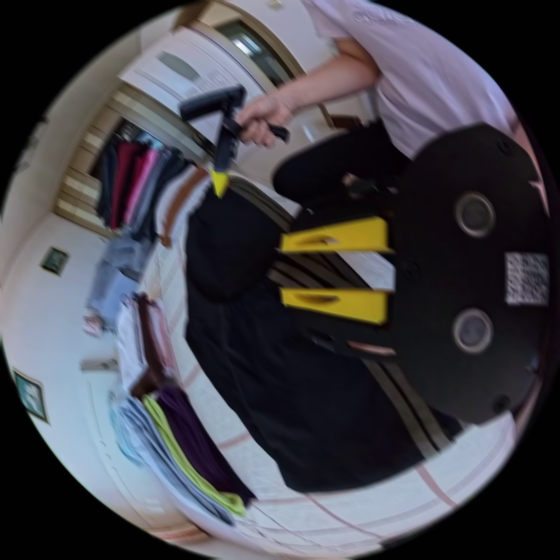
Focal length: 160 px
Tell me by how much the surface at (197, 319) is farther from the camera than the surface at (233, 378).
0.105 metres.
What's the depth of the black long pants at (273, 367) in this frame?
0.274 metres.
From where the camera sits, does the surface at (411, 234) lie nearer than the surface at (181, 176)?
Yes.
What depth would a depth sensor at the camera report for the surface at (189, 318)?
0.431 metres.
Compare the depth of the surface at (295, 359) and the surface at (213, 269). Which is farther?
The surface at (213, 269).
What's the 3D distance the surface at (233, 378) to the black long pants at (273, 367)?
0.111 metres.
